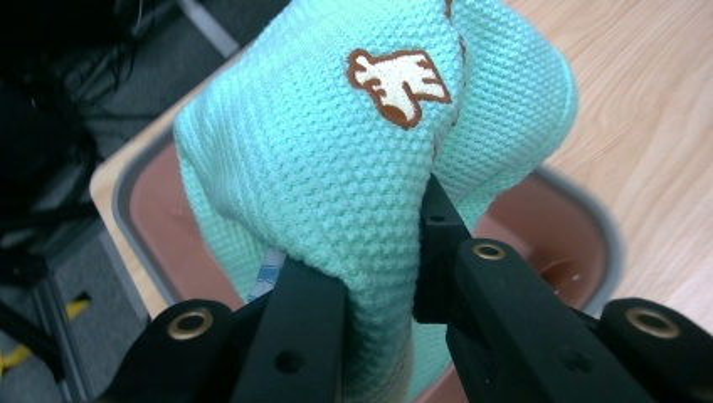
Prompt: Out of the spot at (295,282) and the spot at (643,192), which one is the farther away?
Response: spot at (643,192)

Prompt: what is distance of the spot at (623,188) to the camera
I need it in inches. Digits only.
Response: 10.2

Prompt: Estimate, in the real 3D scene, the distance from the spot at (101,81) to the spot at (475,247). I need it in inches. Digits only.
Response: 66.6

Prompt: Is the distance from the camera to the spot at (17,272) greater than the distance to the spot at (101,81)? True or false?
Response: False

